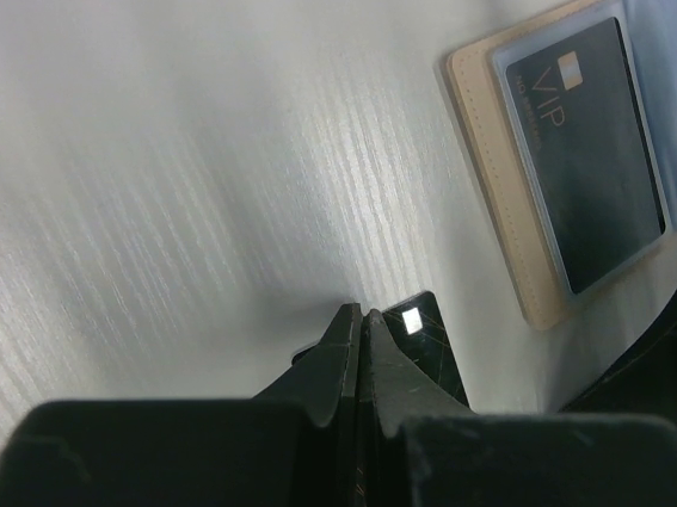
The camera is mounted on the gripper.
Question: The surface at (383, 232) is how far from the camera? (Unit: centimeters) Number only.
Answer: 15.1

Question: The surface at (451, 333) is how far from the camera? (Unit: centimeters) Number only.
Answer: 16.4

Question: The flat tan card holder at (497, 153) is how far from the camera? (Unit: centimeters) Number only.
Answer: 15.5

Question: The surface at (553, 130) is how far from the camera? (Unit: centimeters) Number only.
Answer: 15.6

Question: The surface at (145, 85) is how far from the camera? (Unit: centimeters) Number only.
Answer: 12.5

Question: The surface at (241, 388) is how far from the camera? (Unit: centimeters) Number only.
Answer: 14.4

